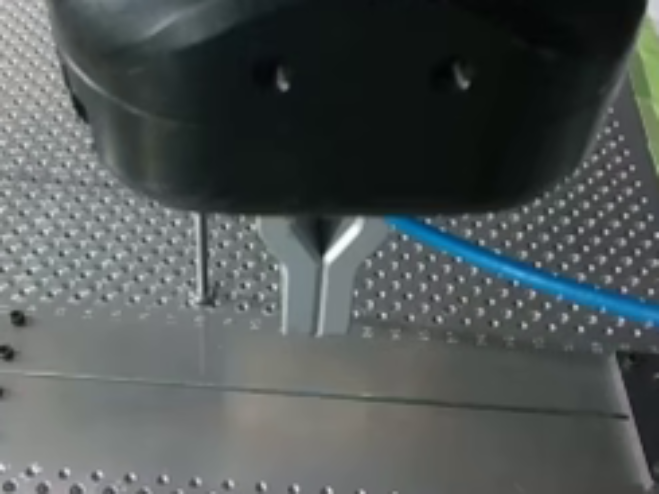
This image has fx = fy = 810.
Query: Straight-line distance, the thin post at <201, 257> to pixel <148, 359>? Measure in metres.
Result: about 0.078 m
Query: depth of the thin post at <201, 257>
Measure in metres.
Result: about 0.554 m
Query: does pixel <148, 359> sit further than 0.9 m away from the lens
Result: no
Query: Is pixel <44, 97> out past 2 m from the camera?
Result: no
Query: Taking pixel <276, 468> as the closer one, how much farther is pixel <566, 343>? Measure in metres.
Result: about 0.094 m
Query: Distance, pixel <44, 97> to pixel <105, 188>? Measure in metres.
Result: about 0.138 m
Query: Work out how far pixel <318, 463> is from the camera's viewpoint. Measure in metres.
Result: about 0.503 m
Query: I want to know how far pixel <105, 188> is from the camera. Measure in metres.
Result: about 0.650 m
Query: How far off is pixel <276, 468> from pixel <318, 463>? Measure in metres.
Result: about 0.027 m
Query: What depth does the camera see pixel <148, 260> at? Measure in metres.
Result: about 0.602 m
